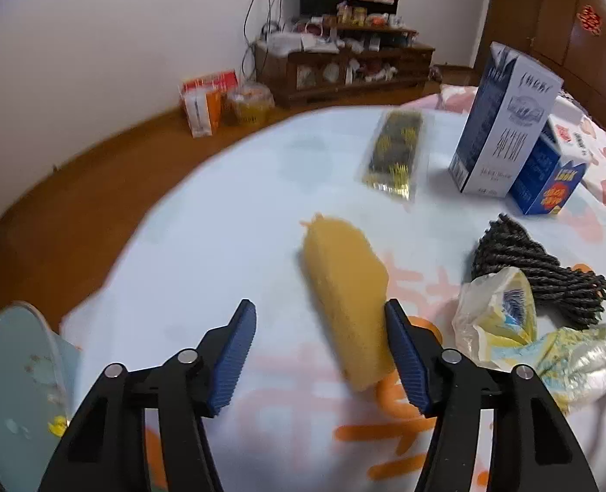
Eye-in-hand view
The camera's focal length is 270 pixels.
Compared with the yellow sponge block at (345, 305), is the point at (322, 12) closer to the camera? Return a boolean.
false

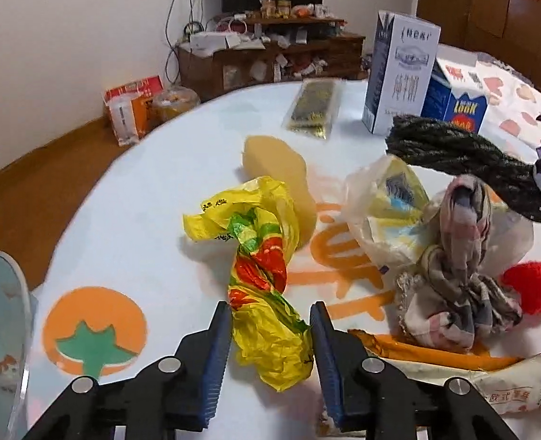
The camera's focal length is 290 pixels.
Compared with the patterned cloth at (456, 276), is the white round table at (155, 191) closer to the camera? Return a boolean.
false

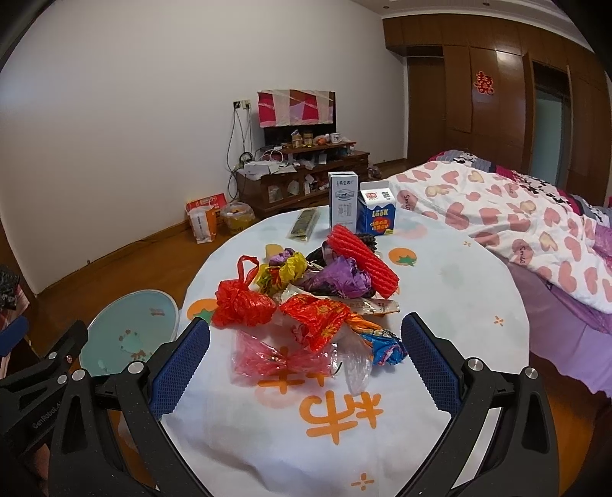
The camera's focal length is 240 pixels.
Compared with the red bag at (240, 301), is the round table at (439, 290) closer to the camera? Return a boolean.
false

